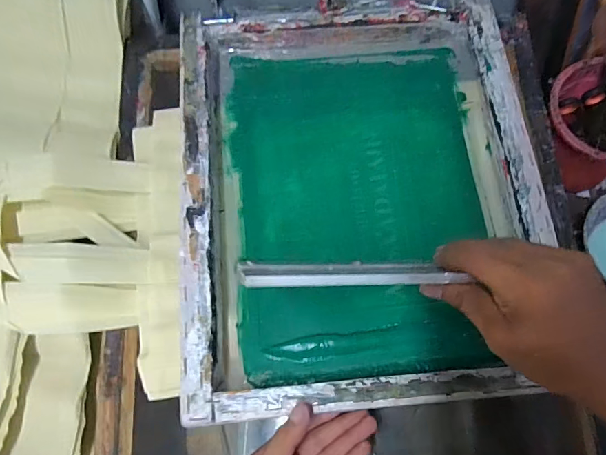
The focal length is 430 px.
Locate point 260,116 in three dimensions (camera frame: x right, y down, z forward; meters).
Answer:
(-0.044, -0.122, 0.524)

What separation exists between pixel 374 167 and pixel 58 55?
0.387 m

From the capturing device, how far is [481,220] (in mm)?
441

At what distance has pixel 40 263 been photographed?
0.431 m

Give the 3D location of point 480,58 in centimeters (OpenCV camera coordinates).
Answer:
(20.0, -18.4, 48.9)

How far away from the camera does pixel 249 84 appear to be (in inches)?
21.45

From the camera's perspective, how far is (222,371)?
399mm

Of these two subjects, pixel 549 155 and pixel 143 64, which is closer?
pixel 549 155

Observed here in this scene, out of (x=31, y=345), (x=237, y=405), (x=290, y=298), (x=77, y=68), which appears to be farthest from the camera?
(x=77, y=68)

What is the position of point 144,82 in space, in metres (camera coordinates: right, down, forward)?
(-0.183, -0.167, 0.570)

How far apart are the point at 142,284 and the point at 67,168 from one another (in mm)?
136

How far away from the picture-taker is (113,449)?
409mm

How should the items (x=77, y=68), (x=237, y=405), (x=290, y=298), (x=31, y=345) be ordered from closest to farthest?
(x=237, y=405)
(x=290, y=298)
(x=31, y=345)
(x=77, y=68)

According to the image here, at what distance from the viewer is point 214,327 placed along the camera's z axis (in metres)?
0.388

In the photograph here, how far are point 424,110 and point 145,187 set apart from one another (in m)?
0.315

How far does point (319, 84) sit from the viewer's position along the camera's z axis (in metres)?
0.533

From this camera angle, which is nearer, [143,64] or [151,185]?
[151,185]

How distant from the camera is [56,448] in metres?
0.438

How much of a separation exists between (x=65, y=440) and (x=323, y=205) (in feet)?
1.164

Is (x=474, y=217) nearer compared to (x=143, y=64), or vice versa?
(x=474, y=217)

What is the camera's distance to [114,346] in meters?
0.450

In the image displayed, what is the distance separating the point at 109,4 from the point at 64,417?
1.509 feet

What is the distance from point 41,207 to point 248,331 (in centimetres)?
23.9
